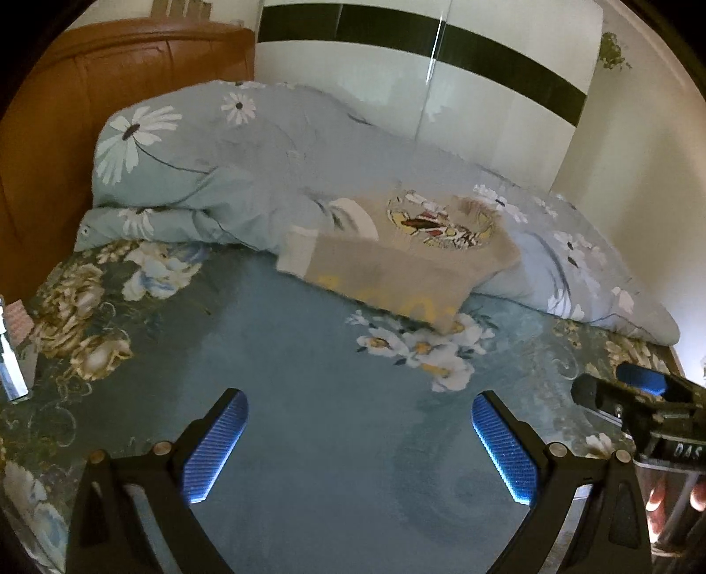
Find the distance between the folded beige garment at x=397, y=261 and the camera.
Depth: 46.3 centimetres.
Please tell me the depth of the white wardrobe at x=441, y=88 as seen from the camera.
112.7 centimetres from the camera.
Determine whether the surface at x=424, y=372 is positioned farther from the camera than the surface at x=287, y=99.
no
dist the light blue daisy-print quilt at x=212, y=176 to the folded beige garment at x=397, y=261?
My estimate is 37.1 centimetres.
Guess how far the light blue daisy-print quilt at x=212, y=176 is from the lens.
Somewhere near 40.0 centimetres.
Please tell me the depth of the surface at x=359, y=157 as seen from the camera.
Roughly 82.4 centimetres from the viewpoint.
